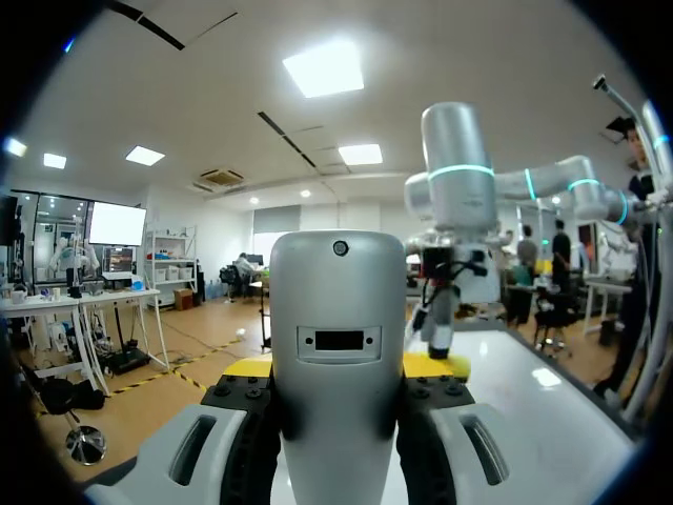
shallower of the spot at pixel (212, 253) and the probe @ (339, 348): the probe @ (339, 348)
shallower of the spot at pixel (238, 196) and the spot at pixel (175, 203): the spot at pixel (175, 203)
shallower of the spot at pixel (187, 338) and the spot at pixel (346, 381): the spot at pixel (346, 381)
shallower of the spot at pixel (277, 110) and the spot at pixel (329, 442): the spot at pixel (329, 442)
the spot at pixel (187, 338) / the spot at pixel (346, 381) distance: 3.0 metres
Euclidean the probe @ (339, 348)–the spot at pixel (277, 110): 2.6 metres
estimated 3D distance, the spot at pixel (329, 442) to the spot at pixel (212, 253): 5.6 metres
